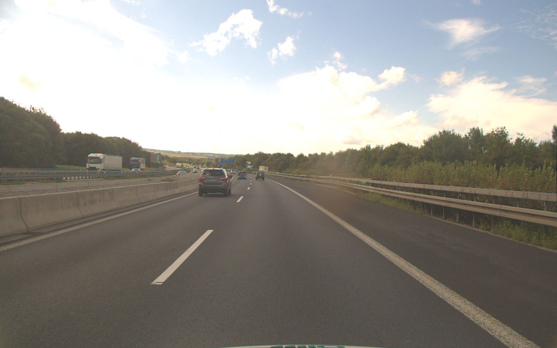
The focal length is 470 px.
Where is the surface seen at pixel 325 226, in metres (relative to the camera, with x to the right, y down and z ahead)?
(1.25, 1.53, 13.69)

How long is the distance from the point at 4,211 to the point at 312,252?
7443 millimetres

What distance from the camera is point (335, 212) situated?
18.5m

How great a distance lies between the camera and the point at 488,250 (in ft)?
31.2

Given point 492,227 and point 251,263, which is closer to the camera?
point 251,263

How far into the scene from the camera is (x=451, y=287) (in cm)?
638

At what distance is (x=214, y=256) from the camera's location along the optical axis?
8.65 metres

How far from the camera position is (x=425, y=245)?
1001 centimetres

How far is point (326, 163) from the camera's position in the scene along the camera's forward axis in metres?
62.9

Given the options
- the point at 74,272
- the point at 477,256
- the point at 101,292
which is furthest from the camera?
the point at 477,256

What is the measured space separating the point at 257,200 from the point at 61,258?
17192 mm

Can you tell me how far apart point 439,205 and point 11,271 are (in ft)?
55.6

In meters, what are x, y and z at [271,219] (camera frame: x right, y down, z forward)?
(-0.38, 1.50, 15.29)

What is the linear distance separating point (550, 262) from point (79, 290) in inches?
305

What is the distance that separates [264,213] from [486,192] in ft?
25.1

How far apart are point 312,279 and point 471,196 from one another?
11.3 metres

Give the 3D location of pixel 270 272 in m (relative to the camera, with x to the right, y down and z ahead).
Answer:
(-0.19, 1.50, 7.27)

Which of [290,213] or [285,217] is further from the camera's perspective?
[290,213]

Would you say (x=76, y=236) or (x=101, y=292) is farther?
(x=76, y=236)

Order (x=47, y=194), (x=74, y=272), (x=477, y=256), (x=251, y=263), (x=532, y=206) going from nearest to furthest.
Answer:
(x=74, y=272)
(x=251, y=263)
(x=477, y=256)
(x=532, y=206)
(x=47, y=194)

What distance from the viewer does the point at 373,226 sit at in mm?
13608

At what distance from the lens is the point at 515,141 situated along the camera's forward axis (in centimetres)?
7212

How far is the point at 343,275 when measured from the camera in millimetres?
7021
